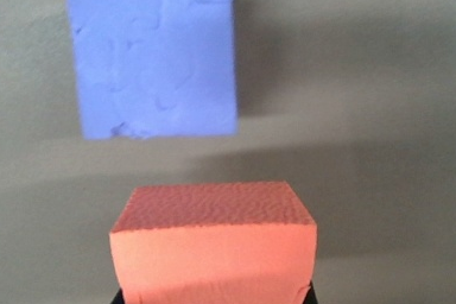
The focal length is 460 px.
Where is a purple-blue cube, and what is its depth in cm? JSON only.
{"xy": [154, 57], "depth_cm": 17.7}
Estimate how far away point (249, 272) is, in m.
0.13
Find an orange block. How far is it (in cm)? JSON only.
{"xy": [215, 258], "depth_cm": 13.1}
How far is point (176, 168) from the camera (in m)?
0.25
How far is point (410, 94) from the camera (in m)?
0.24
